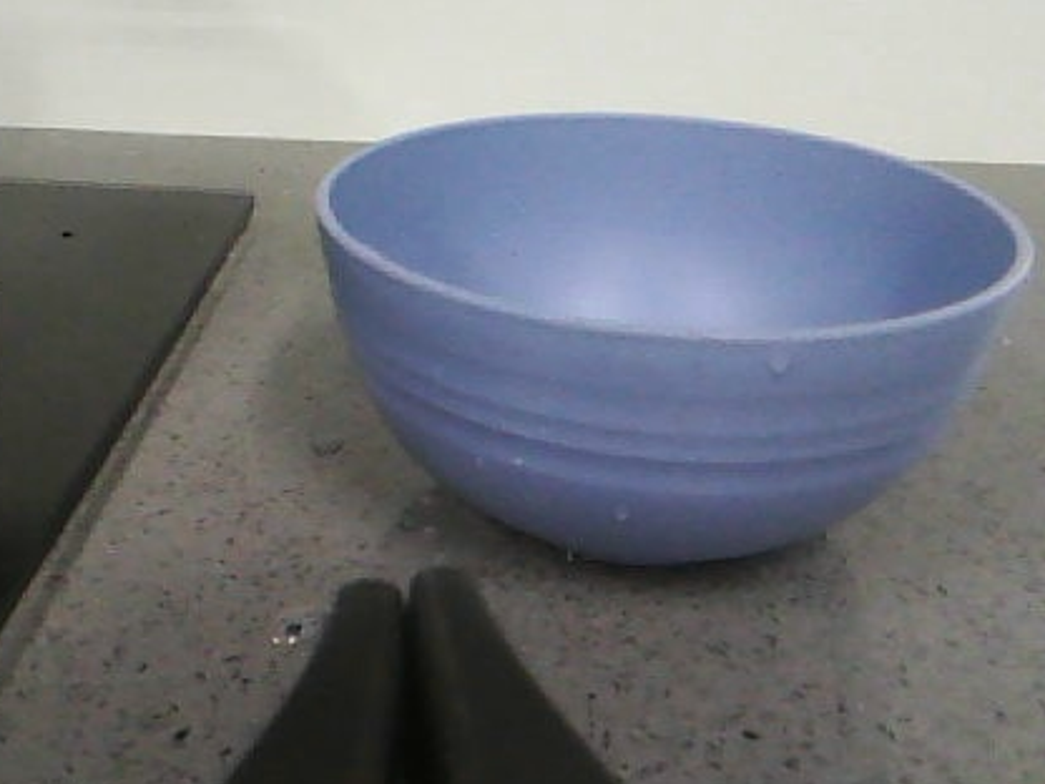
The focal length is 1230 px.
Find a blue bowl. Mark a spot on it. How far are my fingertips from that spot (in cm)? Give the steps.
Where the fingertips would meet: pixel (421, 665), depth ~ 11.7 cm
Blue bowl: pixel (664, 337), depth ~ 20.3 cm
Ahead = object depth - fingertip depth = 20.3 - 11.7 = 8.6 cm
Right of the fingertips ~ 4.1 cm
Down from the fingertips ~ -3.1 cm
Straight-line distance = sqrt(ahead**2 + right**2 + down**2) = sqrt(8.6**2 + 4.1**2 + (-3.1)**2) = 10.0 cm
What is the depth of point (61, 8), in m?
0.571
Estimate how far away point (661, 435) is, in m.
0.215
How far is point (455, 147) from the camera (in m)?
0.321
